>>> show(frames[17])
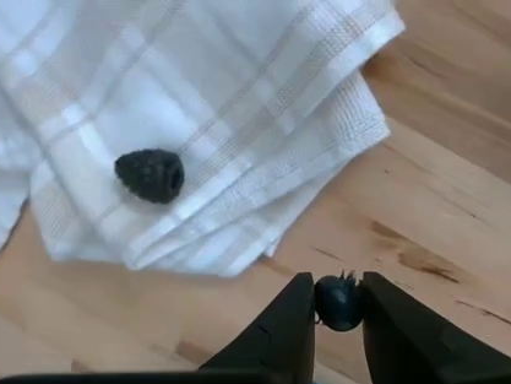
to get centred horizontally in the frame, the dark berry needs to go right.
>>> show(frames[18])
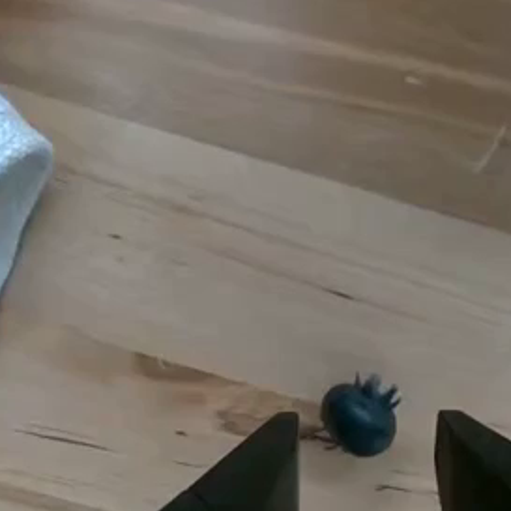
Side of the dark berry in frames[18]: right.
